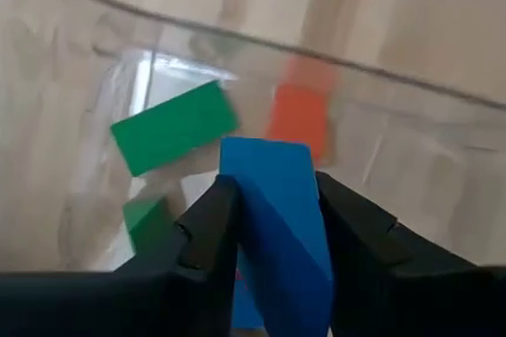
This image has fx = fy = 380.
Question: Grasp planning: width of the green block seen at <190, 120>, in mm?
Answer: 30 mm

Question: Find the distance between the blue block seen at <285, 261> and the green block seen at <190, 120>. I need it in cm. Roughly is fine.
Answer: Looks like 14 cm.

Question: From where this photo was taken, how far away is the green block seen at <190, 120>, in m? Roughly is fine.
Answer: 0.21 m or so.

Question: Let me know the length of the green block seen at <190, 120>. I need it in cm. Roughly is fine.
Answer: It comes to about 7 cm.

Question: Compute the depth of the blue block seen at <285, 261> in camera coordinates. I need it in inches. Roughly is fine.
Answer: Roughly 3 in from the viewpoint.

